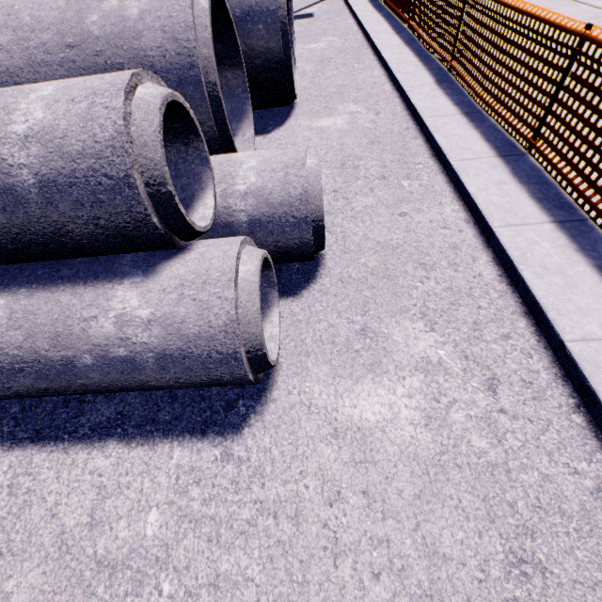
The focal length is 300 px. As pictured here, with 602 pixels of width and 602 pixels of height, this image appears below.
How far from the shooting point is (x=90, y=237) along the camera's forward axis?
176 cm

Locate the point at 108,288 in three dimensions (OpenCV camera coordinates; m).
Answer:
(-1.14, -0.08, 1.79)

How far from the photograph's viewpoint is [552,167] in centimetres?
322

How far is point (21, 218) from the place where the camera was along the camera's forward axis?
5.42ft

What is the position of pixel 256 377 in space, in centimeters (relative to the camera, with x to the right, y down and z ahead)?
(-31, 52, 206)

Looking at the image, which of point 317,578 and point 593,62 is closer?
point 317,578

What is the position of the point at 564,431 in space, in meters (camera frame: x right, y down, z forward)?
(1.68, 0.83, 1.91)

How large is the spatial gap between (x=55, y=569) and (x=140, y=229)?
2.05m

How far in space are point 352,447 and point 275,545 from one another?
2.30 ft

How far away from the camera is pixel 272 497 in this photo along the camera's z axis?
186 cm

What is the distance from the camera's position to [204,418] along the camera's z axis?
2.21m

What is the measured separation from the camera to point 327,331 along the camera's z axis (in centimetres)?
254

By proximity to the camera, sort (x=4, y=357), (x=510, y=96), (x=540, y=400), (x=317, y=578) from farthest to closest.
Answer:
(x=510, y=96) > (x=540, y=400) > (x=4, y=357) > (x=317, y=578)

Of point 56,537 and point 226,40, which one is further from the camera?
point 226,40

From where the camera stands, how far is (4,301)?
1823 mm

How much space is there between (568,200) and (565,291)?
1264 millimetres

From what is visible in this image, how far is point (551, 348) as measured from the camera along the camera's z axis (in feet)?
7.36

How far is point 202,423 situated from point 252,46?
17.0 ft

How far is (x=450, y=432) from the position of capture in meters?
1.98

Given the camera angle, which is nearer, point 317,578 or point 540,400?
point 317,578

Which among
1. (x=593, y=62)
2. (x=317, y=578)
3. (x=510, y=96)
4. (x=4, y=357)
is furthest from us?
(x=510, y=96)

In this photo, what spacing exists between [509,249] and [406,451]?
6.57 ft

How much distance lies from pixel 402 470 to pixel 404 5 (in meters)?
10.5
